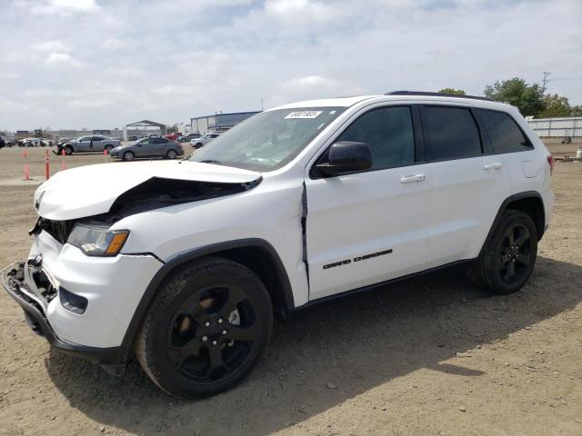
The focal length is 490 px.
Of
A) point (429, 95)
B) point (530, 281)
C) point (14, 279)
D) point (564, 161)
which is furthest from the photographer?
point (564, 161)

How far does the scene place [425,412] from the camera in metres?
2.82

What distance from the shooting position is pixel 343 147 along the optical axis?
123 inches

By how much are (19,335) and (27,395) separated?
92 centimetres

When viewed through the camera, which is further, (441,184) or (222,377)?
(441,184)

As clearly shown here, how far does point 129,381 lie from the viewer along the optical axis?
3154 millimetres

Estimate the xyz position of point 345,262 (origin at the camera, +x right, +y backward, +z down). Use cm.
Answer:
(37, -334, 30)

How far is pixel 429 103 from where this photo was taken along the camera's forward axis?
4.03m

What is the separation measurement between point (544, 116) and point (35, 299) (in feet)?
278

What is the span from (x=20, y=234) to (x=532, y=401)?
6.83m

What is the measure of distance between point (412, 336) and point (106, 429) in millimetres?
2259

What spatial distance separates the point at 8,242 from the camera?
6.57m

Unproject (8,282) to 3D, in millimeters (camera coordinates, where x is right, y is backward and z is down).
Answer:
(-1876, -3250, 432)

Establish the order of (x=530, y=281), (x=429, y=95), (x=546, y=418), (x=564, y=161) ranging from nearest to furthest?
1. (x=546, y=418)
2. (x=429, y=95)
3. (x=530, y=281)
4. (x=564, y=161)

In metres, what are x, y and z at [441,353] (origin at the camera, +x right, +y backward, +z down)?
(1.08, -3.51, 0.98)

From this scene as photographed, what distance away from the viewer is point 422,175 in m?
3.72

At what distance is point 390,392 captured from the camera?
9.91 feet

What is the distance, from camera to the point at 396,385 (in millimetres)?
3102

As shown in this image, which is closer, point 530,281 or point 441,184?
point 441,184

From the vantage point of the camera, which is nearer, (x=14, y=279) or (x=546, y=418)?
(x=546, y=418)

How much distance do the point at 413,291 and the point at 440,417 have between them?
2.06 m

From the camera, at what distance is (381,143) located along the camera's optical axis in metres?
3.66

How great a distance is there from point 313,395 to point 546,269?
3.62m
